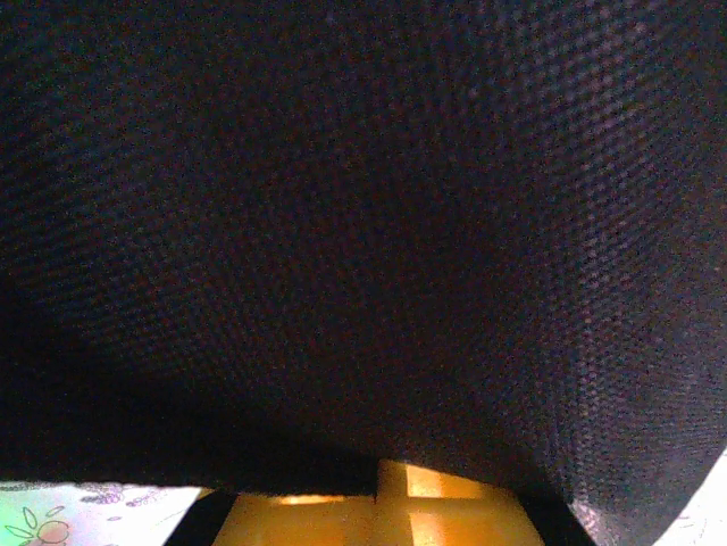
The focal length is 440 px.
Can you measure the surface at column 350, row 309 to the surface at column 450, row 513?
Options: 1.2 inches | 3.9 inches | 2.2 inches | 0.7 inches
1.2 inches
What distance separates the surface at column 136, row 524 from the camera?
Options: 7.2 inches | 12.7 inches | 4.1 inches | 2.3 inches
7.2 inches
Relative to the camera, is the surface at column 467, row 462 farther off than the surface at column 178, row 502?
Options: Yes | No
No
